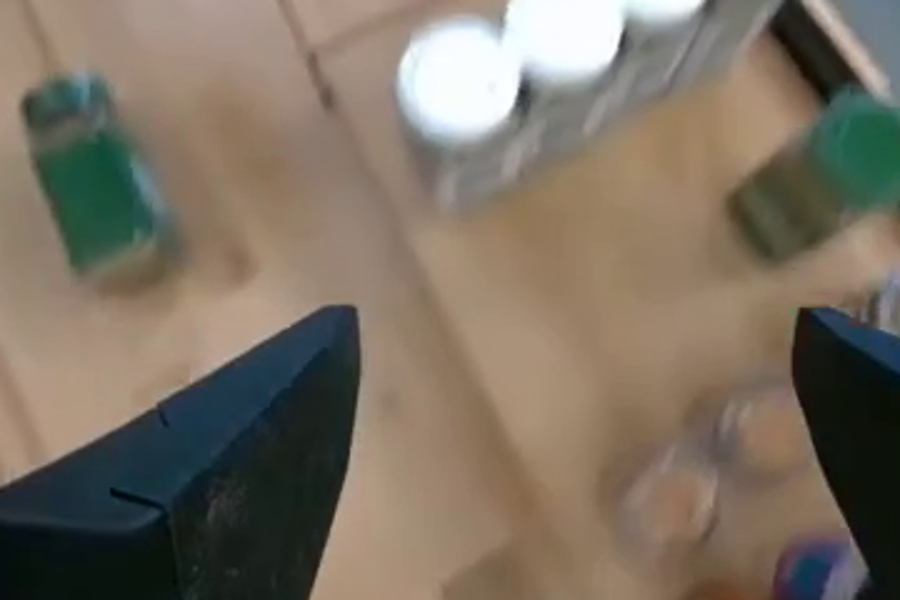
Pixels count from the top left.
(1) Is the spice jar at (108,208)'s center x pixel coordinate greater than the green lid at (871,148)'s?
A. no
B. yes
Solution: A
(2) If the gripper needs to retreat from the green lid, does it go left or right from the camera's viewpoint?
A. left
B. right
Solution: A
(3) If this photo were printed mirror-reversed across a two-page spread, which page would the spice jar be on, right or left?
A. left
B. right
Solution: B
